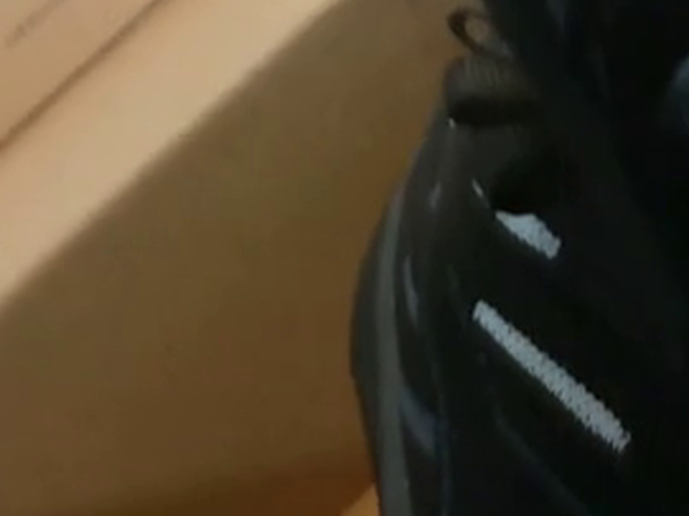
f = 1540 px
The z-distance from the camera to the point at (202, 110) is 30.8 centimeters.
From the camera, the point at (130, 479) is more distant than the point at (608, 214) by 19.0 centimeters.
The range from the camera to the point at (283, 301) is 33.8 centimeters.
The estimated depth of the point at (568, 237) from the camera is 14.8 centimeters.
